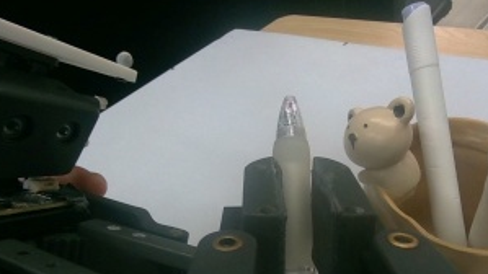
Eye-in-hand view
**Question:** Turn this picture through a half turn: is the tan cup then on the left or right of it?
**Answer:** Left

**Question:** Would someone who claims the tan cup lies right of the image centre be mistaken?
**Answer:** No

